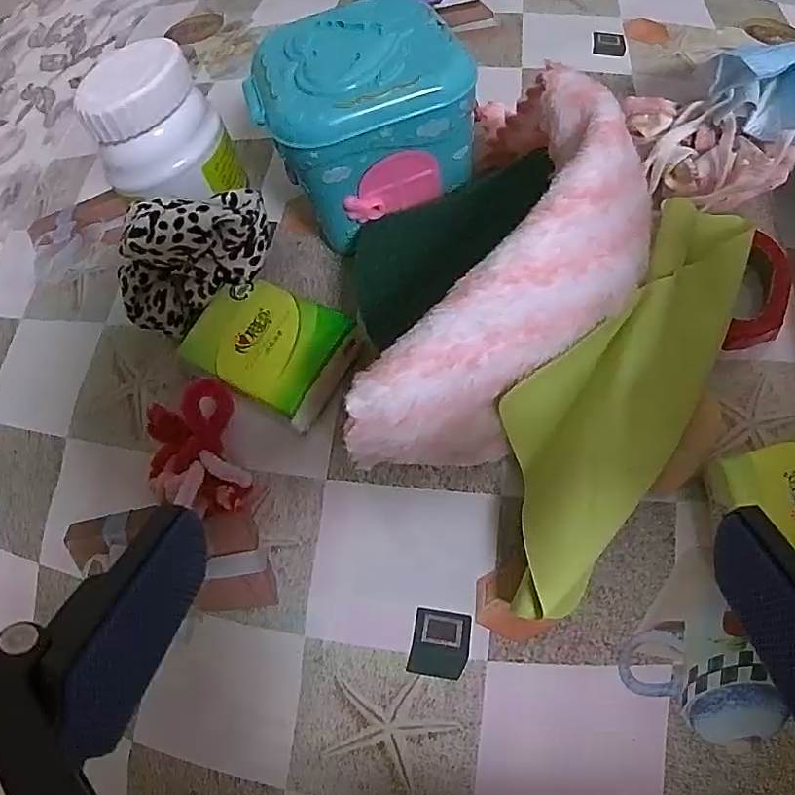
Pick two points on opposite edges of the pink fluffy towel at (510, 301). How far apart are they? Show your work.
True size ≈ 14.1 cm
Endpoints: (436, 464), (607, 90)
Size in pixels = √((607 − 436)² + (464 − 90)²) = 411 px
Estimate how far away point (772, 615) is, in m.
0.08
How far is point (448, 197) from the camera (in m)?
0.25
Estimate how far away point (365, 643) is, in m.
0.19
